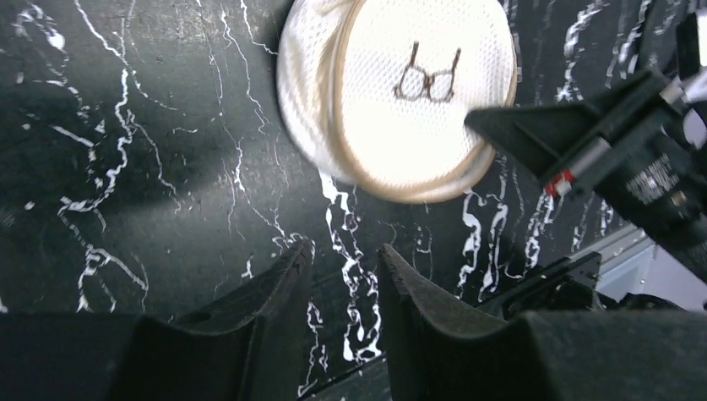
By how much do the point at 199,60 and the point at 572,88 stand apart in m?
0.367

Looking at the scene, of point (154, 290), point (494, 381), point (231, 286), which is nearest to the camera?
point (494, 381)

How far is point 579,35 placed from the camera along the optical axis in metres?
0.368

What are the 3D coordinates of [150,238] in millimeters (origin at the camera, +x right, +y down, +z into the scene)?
(-120, 22, 212)

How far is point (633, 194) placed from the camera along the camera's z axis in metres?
0.248

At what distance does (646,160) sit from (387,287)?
8.92 inches

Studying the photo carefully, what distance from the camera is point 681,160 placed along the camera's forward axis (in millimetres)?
236

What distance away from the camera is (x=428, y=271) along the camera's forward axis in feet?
1.137

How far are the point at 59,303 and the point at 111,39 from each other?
5.68 inches

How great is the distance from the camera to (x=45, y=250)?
0.613ft

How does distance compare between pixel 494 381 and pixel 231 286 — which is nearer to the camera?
pixel 494 381

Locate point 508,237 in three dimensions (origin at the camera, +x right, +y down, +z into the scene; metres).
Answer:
(0.170, 0.040, 0.400)

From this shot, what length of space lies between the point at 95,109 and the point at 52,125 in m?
0.020

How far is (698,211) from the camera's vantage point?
23.3 cm

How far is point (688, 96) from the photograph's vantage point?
228mm

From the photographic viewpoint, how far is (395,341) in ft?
0.312

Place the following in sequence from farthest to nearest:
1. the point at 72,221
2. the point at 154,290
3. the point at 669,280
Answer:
1. the point at 669,280
2. the point at 154,290
3. the point at 72,221

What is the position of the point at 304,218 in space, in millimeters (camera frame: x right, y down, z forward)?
(-35, 13, 262)

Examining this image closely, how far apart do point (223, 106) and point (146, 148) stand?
0.048 meters

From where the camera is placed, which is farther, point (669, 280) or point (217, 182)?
point (669, 280)

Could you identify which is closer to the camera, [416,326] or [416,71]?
[416,326]

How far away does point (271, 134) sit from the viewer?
0.233 metres

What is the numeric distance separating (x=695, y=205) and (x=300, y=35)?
0.268 meters
